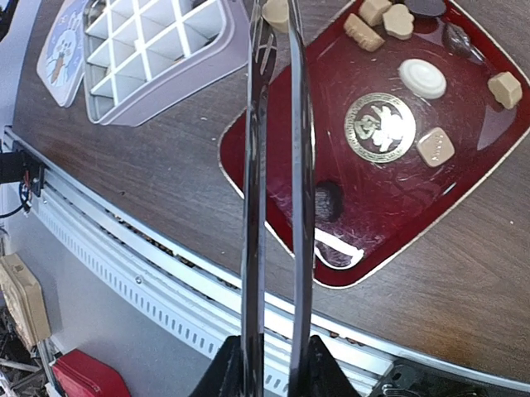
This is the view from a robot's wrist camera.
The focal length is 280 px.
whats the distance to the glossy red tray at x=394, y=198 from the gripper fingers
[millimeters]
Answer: 159 millimeters
